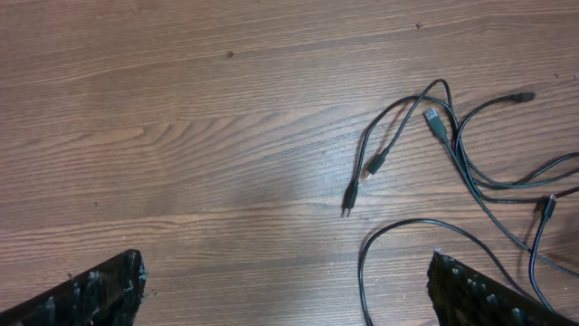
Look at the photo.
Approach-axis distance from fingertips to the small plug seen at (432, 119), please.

Approx. 30.3 centimeters

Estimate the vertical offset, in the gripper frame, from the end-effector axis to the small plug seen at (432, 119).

4.5 centimeters down

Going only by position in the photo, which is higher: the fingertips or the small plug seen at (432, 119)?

The small plug seen at (432, 119)

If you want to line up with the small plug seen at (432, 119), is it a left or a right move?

Right

